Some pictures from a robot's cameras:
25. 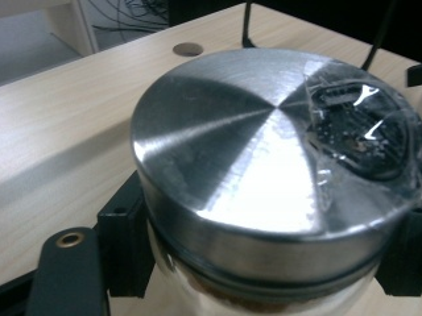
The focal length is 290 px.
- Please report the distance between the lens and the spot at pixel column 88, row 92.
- About 364 millimetres.
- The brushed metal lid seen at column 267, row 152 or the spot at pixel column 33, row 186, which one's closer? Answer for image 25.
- The brushed metal lid seen at column 267, row 152.
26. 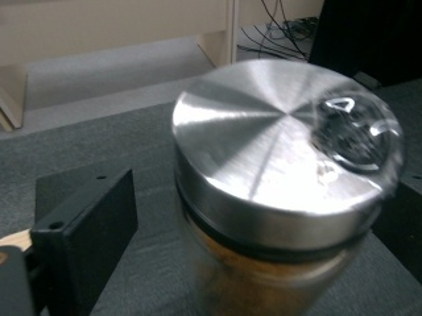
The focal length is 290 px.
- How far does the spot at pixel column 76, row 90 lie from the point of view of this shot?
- About 1906 millimetres.
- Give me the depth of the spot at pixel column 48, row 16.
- About 1245 millimetres.
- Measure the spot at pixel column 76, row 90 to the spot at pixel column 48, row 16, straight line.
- About 704 millimetres.
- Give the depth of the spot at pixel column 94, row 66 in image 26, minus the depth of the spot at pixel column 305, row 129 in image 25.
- 2038 millimetres.
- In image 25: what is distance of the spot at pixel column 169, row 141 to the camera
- About 65 millimetres.
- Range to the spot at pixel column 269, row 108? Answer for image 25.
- About 69 millimetres.
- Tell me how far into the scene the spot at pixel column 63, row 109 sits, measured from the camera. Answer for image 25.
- About 340 millimetres.
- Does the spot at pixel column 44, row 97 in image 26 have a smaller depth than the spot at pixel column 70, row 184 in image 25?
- No.
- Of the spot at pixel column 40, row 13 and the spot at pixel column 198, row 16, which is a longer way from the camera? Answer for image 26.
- The spot at pixel column 198, row 16.
